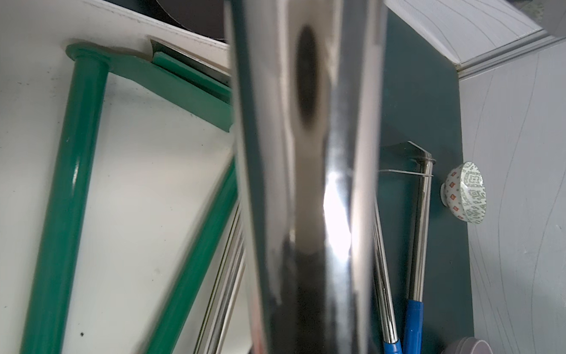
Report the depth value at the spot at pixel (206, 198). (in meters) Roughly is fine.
0.30 meters
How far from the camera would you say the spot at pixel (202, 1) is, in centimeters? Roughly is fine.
31 centimeters
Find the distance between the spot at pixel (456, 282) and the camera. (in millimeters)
561 millimeters
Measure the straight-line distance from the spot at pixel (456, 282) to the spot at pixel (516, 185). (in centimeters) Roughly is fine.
25 centimeters
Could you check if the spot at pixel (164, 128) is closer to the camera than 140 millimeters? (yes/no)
No
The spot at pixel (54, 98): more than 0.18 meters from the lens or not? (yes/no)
Yes
